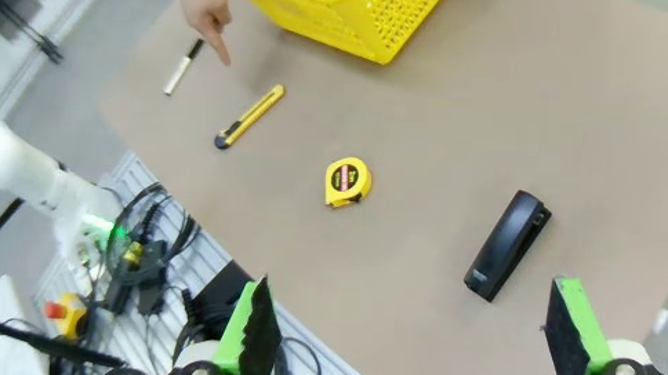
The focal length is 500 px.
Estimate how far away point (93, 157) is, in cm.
251.2
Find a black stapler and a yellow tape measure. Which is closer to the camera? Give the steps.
Black stapler: at (526, 215), depth ≈ 49.0 cm
Yellow tape measure: at (348, 178), depth ≈ 63.2 cm
Comparison: 49.0 < 63.2
Answer: black stapler
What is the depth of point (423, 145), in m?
0.642
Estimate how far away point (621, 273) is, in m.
0.472
